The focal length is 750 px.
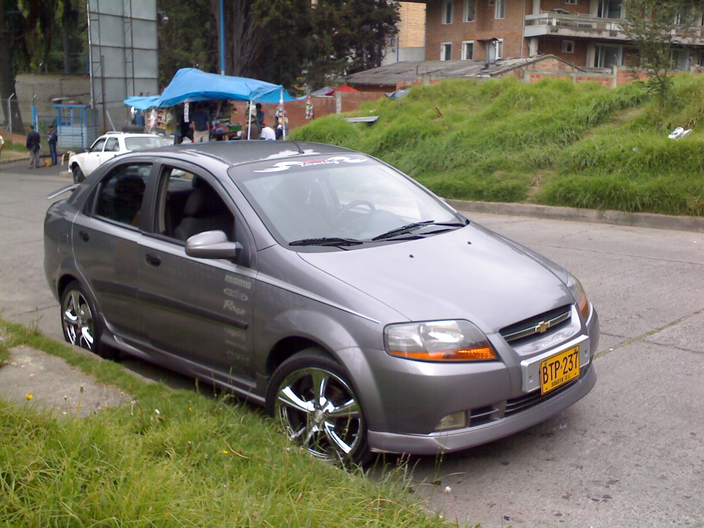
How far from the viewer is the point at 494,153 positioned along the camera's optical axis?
1500cm

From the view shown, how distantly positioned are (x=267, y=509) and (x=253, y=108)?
18.5 m

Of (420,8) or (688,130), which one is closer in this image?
(688,130)

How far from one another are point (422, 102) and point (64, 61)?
43685 mm

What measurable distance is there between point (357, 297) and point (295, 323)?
375 millimetres

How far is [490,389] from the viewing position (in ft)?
11.6

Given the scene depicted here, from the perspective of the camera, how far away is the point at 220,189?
4535 millimetres

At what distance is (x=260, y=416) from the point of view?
168 inches

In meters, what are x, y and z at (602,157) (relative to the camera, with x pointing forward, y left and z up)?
(12.77, -4.24, 1.80)

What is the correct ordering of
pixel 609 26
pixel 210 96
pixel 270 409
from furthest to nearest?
pixel 609 26 → pixel 210 96 → pixel 270 409

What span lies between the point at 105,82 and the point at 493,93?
20082 mm

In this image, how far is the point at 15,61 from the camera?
45562 millimetres

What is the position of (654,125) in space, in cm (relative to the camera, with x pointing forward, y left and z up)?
(1355, -543, 250)

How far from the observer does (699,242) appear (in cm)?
975

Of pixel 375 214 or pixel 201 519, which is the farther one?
pixel 375 214

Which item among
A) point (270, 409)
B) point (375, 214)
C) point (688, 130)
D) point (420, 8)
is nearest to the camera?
point (270, 409)

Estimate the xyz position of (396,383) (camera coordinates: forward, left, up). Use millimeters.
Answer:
(3486, -205, -553)

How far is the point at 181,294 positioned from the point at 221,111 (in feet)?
54.4

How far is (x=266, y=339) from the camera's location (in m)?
4.00

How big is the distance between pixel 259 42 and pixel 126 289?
129ft

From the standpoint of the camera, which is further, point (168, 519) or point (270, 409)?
point (270, 409)

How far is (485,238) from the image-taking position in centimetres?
471

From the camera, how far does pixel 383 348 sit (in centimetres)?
352
